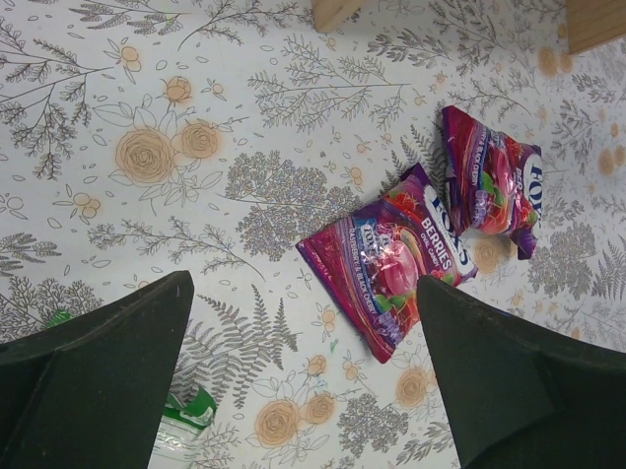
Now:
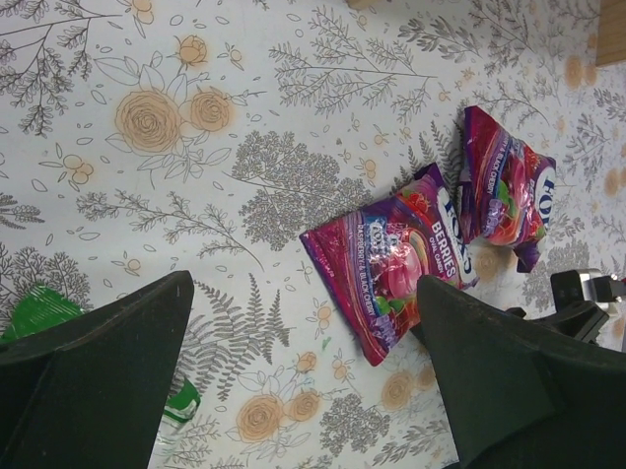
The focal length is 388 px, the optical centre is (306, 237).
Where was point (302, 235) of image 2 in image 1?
[298, 245]
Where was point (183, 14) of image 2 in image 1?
[167, 59]
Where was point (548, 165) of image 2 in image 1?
[533, 152]
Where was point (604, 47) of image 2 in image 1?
[576, 35]
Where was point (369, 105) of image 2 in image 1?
[347, 118]
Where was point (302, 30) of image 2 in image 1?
[276, 58]
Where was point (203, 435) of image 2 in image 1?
[224, 443]
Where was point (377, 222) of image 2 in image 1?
[367, 224]
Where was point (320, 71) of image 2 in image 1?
[297, 92]
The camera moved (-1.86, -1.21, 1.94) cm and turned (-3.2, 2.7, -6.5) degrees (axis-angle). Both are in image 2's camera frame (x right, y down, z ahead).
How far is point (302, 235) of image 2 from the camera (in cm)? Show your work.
Match in image 1: (298, 245)
Lens distortion: small
Corrected for the turn = (298, 245) rotated by (3.2, -2.7, 6.5) degrees = (280, 221)
Parallax in x = 280 − 302 = -22 px
Pixels from centre = 280 − 306 = -26 px
Depth = (focal length × move right − pixels from centre × move ahead) / parallax = (388 × (-1.86) − (-26) × 1.94) / (-22) = (-721.68 − (-50.44)) / (-22) = -671.24 / (-22) = 30.5 cm
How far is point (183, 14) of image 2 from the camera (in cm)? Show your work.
Match in image 1: (167, 59)
Lens distortion: small
Corrected for the turn = (167, 59) rotated by (3.2, -2.7, 6.5) degrees = (165, 12)
Parallax in x = 165 − 183 = -18 px
Pixels from centre = 165 − 306 = -141 px
Depth = (focal length × move right − pixels from centre × move ahead) / parallax = (388 × (-1.86) − (-141) × 1.94) / (-18) = (-721.68 − (-273.54)) / (-18) = -448.14 / (-18) = 24.9 cm
